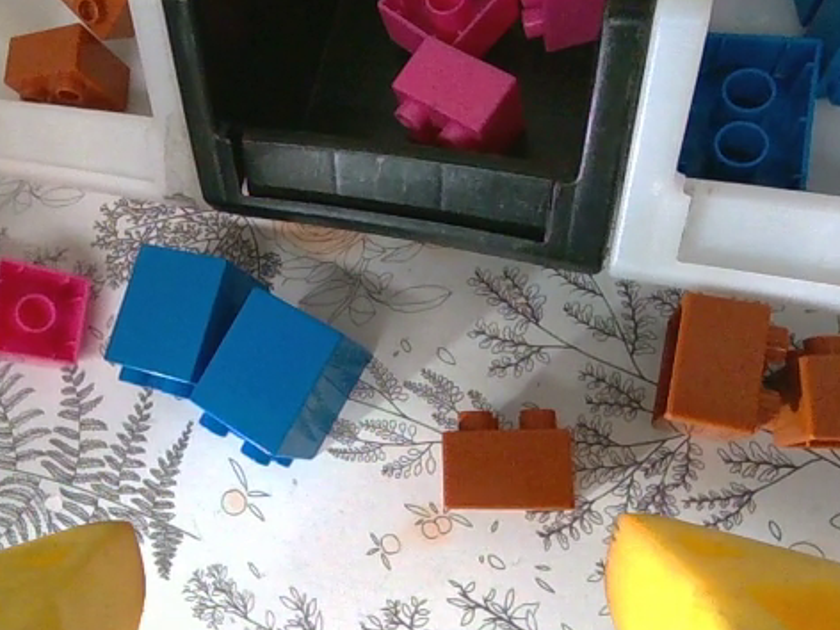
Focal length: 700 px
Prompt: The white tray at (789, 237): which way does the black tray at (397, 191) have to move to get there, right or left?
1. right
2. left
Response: 1

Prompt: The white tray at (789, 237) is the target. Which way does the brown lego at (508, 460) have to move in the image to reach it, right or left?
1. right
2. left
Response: 1

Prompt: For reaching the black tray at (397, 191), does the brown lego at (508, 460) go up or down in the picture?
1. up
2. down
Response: 1

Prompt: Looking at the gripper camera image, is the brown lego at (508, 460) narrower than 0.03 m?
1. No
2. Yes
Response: 2

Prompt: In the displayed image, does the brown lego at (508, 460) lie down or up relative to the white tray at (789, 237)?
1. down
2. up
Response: 1

